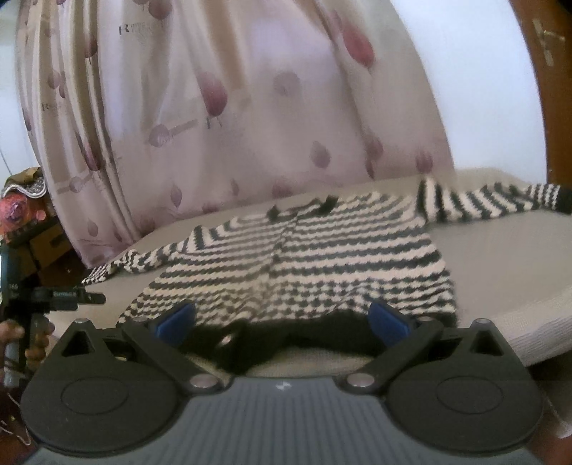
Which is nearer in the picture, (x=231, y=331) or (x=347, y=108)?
(x=231, y=331)

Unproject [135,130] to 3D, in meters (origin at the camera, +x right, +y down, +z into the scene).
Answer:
(-0.499, -0.362, 0.765)

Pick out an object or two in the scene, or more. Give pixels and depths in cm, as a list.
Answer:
- small black-and-white striped knitted sweater [293,258]: 37.6 cm

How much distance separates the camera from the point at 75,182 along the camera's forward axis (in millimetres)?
943

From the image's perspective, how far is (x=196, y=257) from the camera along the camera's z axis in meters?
0.479

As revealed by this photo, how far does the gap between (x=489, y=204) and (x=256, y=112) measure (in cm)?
61.5

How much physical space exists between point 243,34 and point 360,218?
23.84 inches

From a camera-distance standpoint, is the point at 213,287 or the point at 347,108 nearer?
the point at 213,287

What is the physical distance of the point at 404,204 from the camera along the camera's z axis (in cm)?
45.4

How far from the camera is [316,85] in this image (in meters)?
0.636

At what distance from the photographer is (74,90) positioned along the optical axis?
696 mm

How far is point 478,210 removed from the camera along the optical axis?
36.9 cm

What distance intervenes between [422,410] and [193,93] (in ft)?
2.840

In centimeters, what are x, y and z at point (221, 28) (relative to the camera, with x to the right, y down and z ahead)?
(-16.9, -58.8, 57.1)

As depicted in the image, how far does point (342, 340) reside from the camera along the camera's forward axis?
207 millimetres

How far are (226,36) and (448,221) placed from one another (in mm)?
721

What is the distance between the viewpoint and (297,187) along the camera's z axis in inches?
30.47

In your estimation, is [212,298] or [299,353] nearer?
[299,353]
